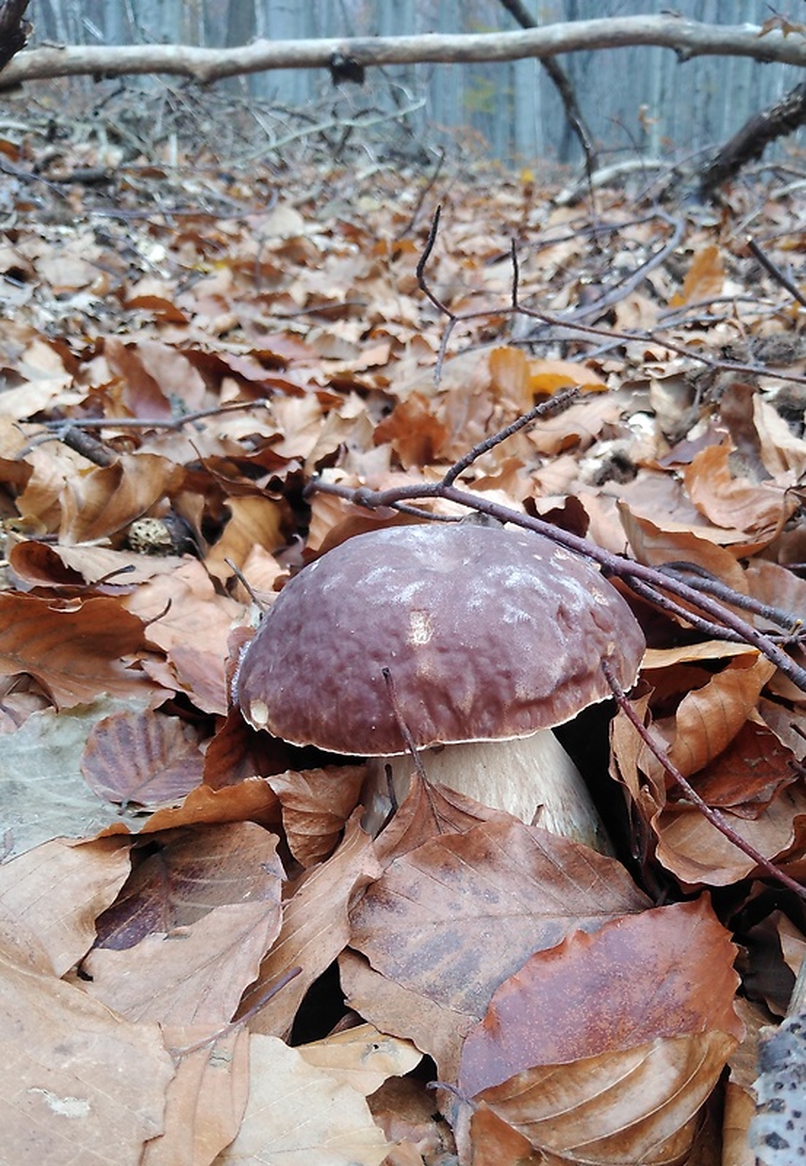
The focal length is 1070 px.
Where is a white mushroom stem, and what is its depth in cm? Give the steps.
Location: (499, 784)
Opposite edges: (370, 767), (589, 796)
Size in pixels = √((589 - 370)² + (796 - 767)²) = 221 px
Physical size ≈ 5.8 cm
Distance = focal length · physical size / size in pixels = 1070 · 5.8 / 221 = 28.1 cm
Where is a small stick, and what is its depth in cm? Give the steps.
Location: (153, 420)
Opposite edges: (48, 426), (270, 402)
Size in pixels = √((270 - 48)² + (426 - 402)²) = 223 px
Physical size ≈ 9.9 cm
Distance = focal length · physical size / size in pixels = 1070 · 9.9 / 223 = 47.5 cm
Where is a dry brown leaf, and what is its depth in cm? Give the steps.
Location: (478, 918)
Opposite edges: (350, 994), (598, 854)
Size in pixels = √((598 - 350)² + (994 - 854)²) = 285 px
Physical size ≈ 6.4 cm
Distance = focal length · physical size / size in pixels = 1070 · 6.4 / 285 = 24.0 cm
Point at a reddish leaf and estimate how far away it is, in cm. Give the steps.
Location: (608, 996)
Opposite edges: (462, 1051), (733, 946)
Size in pixels = √((733 - 462)² + (1051 - 946)²) = 291 px
Physical size ≈ 5.9 cm
Distance = focal length · physical size / size in pixels = 1070 · 5.9 / 291 = 21.7 cm
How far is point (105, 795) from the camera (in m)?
0.285
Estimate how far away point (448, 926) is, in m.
0.238
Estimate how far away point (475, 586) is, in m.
0.257
